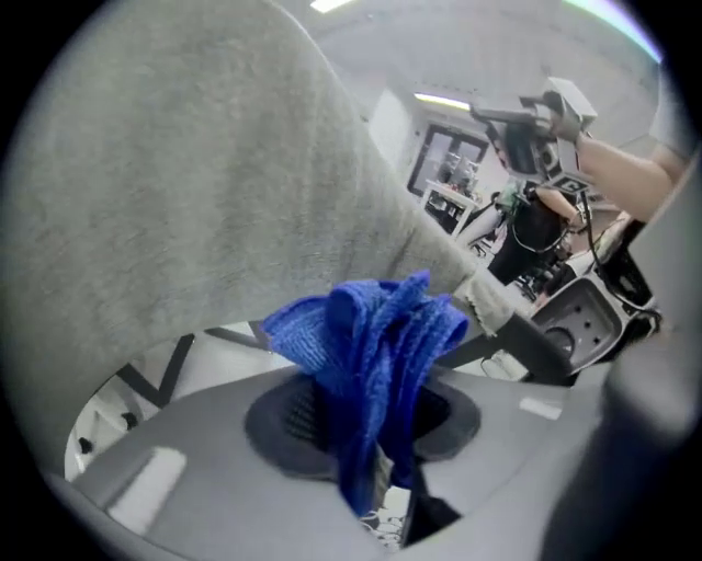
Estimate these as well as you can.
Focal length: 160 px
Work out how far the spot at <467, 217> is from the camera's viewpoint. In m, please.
From the viewpoint of this photo, the spot at <467, 217> is 1.48 m away.
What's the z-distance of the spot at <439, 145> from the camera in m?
From the viewpoint of this photo, the spot at <439, 145> is 3.93 m away.
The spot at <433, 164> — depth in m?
The camera depth at the spot at <433, 164> is 4.36 m.
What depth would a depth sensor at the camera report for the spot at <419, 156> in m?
Looking through the camera, the spot at <419, 156> is about 4.51 m away.
